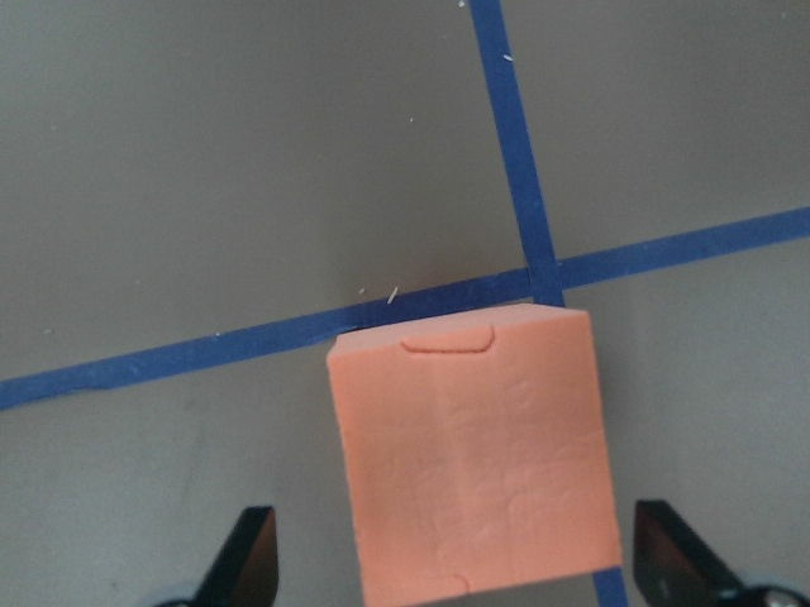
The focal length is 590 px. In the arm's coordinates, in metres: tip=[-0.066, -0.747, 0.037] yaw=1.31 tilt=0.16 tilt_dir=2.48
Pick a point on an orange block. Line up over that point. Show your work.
Orange block: at (468, 455)
Spot straight below the gripper: (451, 517)
Offset right in the image ≈ 0.001 m
Offset up in the image ≈ 0.023 m
Image right, in the arm's axes = (cos(yaw), sin(yaw)) = (cos(1.31), sin(1.31)) = (0.258, 0.966)
Image up, in the arm's axes = (-sin(yaw), cos(yaw)) = (-0.966, 0.258)
Move = offset right × image right + offset up × image up = 0.001 × (0.258, 0.966) + 0.023 × (-0.966, 0.258) = (-0.022, 0.007) m
New position = tip + move = (-0.066, -0.747) + (-0.022, 0.007) = (-0.088, -0.740) m
Length of the move = √((-0.022)² + 0.007²) = 0.023 m
Lined up already (within 0.02 m)? 0.023 ≥ 0.02, so no
